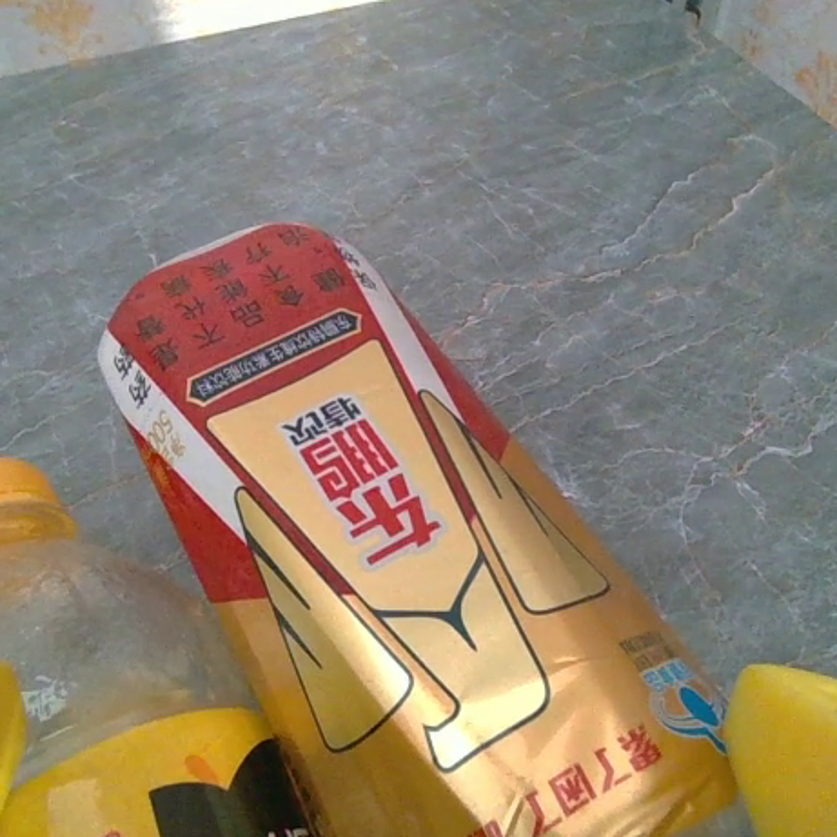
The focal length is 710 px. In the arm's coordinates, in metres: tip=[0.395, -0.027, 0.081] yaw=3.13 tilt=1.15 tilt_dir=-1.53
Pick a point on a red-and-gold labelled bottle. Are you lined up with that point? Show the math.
Red-and-gold labelled bottle: pixel (403, 545)
Spot straight below the gripper: (379, 704)
Error right in the picture: about 0.004 m
Error up in the picture: about 0.023 m
Picture right, in the arm's axes = (cos(yaw), sin(yaw)) = (cos(3.13), sin(3.13)) = (-1.000, 0.012)
Picture up, in the arm's axes = (-sin(yaw), cos(yaw)) = (-0.012, -1.000)
Move = error right * picture right + error up * picture up = 0.004 * (-1.000, 0.012) + 0.023 * (-0.012, -1.000) = (-0.004, -0.023) m
New position = tip + move = (0.395, -0.027) + (-0.004, -0.023) = (0.391, -0.050) m
Length of the move = sqrt((-0.004)^2 + (-0.023)^2) = 0.023 m
Lined up (within 0.02 m)? 0.023 >= 0.02, so no
